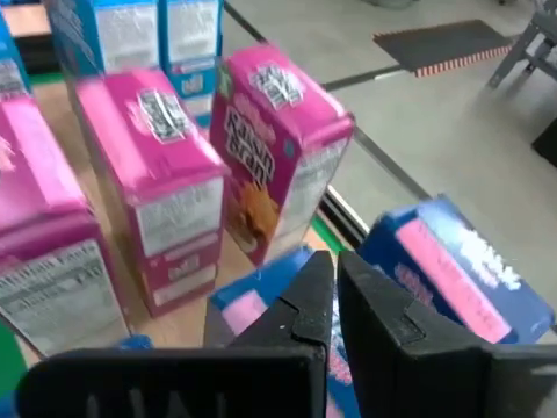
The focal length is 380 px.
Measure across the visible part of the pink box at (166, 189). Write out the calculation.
Actual size ≈ 12.9 cm
Edges: (131, 72), (199, 294)
Size in pixels = √((199 − 131)² + (294 − 72)²) = 232 px
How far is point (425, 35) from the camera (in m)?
2.835
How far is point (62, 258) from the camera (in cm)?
13.1
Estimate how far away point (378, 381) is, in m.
0.068
